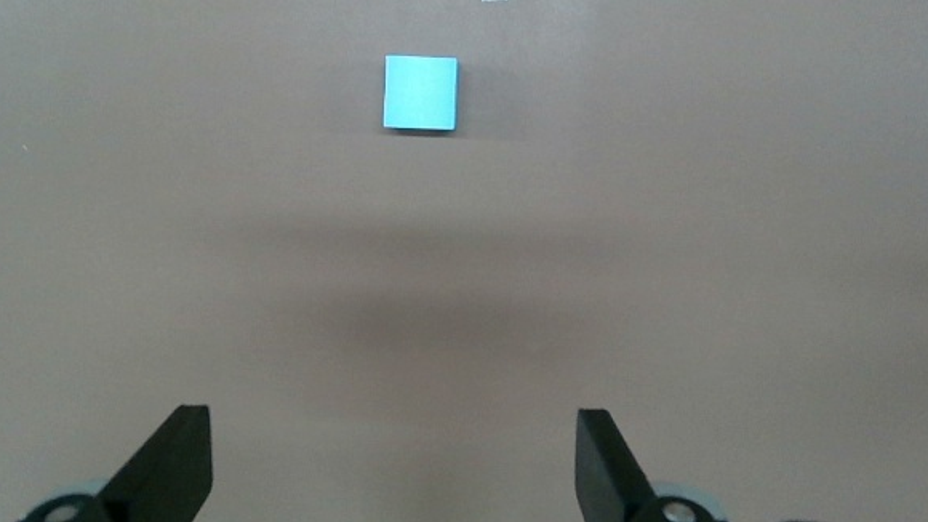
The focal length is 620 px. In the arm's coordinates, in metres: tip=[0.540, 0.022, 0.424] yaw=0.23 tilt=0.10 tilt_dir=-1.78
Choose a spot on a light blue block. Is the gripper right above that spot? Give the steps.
Light blue block: at (421, 84)
Where the gripper would land: (444, 168)
Error right in the image ≈ -0.017 m
Error up in the image ≈ 0.081 m
Image right, in the arm's axes = (cos(yaw), sin(yaw)) = (cos(0.23), sin(0.23)) = (0.974, 0.228)
Image up, in the arm's axes = (-sin(yaw), cos(yaw)) = (-0.228, 0.974)
Move = error right · image right + error up · image up = -0.017 · (0.974, 0.228) + 0.081 · (-0.228, 0.974) = (-0.035, 0.075) m
New position = tip + move = (0.540, 0.022) + (-0.035, 0.075) = (0.505, 0.097) m
Distance to move = √((-0.035)² + 0.075²) = 0.083 m
Lined up (within 0.02 m)? 0.083 ≥ 0.02, so no
